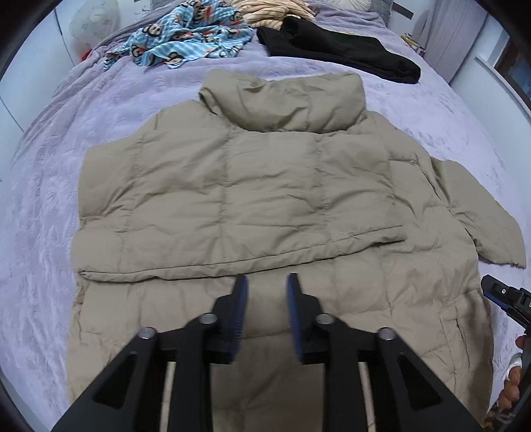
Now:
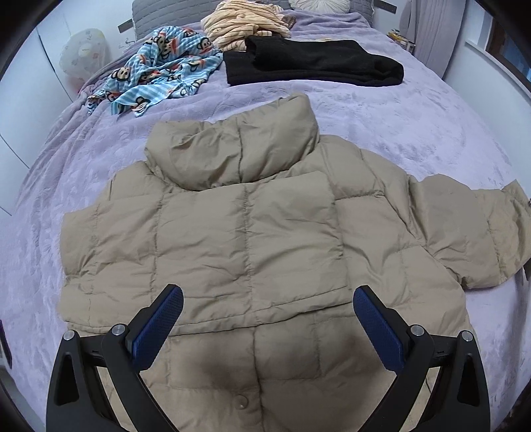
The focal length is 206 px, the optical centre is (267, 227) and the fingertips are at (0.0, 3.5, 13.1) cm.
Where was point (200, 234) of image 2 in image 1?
[280, 167]
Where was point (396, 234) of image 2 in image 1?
[429, 194]
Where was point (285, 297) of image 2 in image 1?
[362, 228]
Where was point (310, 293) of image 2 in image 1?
[380, 226]
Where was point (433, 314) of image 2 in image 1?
[460, 259]
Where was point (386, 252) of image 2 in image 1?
[424, 206]
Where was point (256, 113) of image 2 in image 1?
[312, 80]
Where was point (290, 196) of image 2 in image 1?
[357, 148]
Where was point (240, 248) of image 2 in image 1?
[318, 184]
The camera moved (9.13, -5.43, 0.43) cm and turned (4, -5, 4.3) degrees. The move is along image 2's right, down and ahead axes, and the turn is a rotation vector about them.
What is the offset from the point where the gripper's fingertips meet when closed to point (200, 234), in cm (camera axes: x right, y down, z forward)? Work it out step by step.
Match in image 1: (280, 167)
Lens distortion: small
Without the rotation = (280, 167) rotated by (-4, 5, -4.3) degrees = (294, 180)
Disparity in x = 294 - 200 = 94 px
Pixels from centre = 294 - 267 = 27 px
Depth = (focal length * move right - pixels from centre * move ahead) / disparity = (206 * 9.13 - 27 * 0.43) / 94 = (1880.78 - 11.61) / 94 = 1869.17 / 94 = 19.9 cm
Right of the camera ≈ -6.7 cm
Down from the camera ≈ 0.7 cm
Offset = (right, down, depth) - fingertips = (-6.7, 0.7, 19.9) - (0.0, 3.5, 13.1) = (-6.7, -2.8, 6.8) cm
Between the fingers? no
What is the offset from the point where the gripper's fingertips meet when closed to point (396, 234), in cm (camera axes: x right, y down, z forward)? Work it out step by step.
Match in image 1: (429, 194)
Lens distortion: too large to triangulate
Depth by eye ≈ 18.7 cm
Right of the camera ≈ 13.7 cm
Down from the camera ≈ 0.7 cm
Offset = (right, down, depth) - fingertips = (13.7, 0.7, 18.7) - (0.0, 3.5, 13.1) = (13.7, -2.8, 5.6) cm
Between the fingers? no
